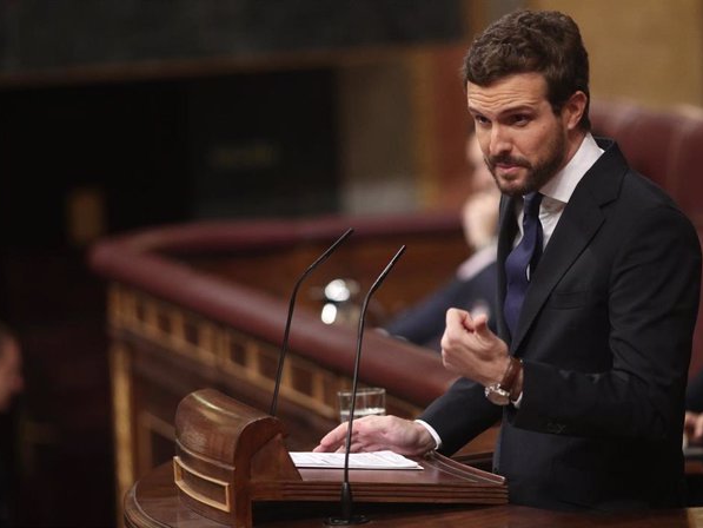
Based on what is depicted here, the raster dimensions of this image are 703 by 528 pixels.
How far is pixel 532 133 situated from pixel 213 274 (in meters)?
9.03

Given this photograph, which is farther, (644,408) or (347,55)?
(347,55)

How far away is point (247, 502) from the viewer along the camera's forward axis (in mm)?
4250

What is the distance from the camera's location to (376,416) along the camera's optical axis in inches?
186

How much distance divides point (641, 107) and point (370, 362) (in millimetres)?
3689

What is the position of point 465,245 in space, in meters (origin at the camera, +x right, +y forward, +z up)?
(0.51, 13.70, 0.08)

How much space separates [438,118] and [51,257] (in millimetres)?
3185

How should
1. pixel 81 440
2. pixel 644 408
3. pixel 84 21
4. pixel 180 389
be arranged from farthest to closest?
pixel 81 440 > pixel 84 21 > pixel 180 389 > pixel 644 408

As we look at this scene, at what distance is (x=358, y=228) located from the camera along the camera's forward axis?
44.3 ft

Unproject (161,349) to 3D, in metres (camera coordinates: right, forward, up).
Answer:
(-0.71, 11.49, -0.32)

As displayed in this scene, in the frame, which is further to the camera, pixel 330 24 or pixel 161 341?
pixel 330 24

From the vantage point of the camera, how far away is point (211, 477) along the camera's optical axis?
4.34 meters

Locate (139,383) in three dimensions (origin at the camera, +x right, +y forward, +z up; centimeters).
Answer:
(-83, 1204, -47)

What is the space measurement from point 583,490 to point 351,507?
366 millimetres

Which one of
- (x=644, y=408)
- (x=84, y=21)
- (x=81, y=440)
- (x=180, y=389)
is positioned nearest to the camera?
(x=644, y=408)

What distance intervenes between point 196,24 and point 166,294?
4.17 m

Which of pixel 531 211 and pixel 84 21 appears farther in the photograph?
pixel 84 21

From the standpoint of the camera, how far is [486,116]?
4406mm

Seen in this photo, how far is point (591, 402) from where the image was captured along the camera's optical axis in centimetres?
418

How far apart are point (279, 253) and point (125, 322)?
135cm

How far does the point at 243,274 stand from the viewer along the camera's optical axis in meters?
13.5

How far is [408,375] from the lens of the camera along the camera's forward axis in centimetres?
700

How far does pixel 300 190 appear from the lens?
17484 millimetres
